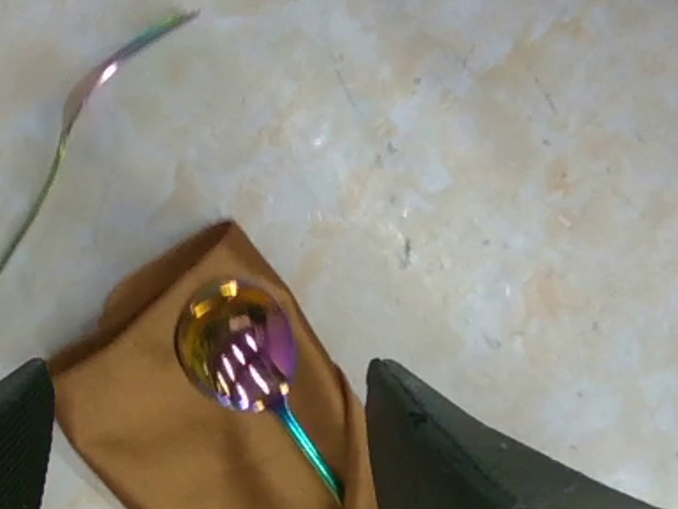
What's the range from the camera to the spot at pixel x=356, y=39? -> 297 millimetres.
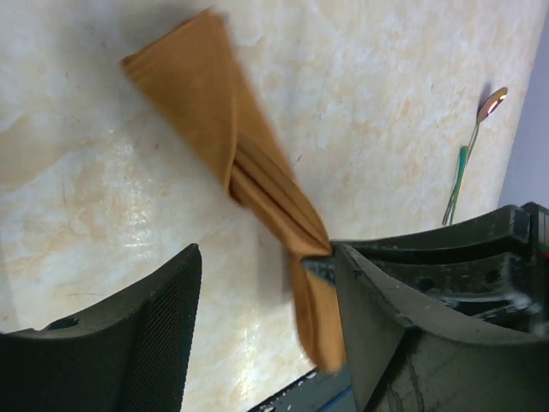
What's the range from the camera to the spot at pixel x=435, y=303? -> 90 millimetres.
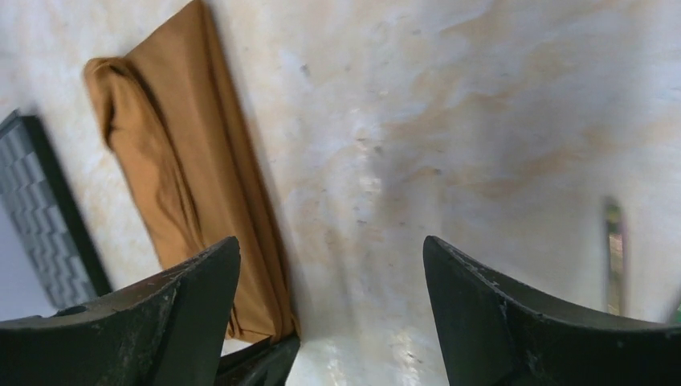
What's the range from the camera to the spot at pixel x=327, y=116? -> 177 millimetres.
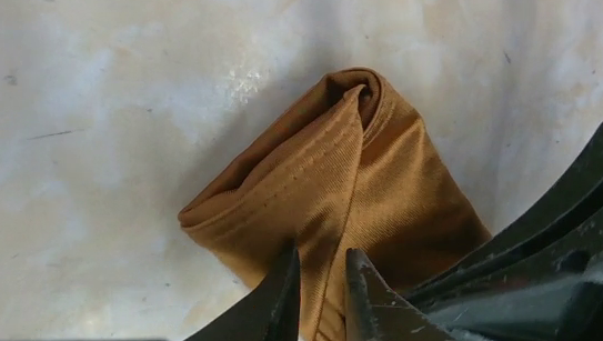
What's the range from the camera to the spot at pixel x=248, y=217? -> 150 millimetres.
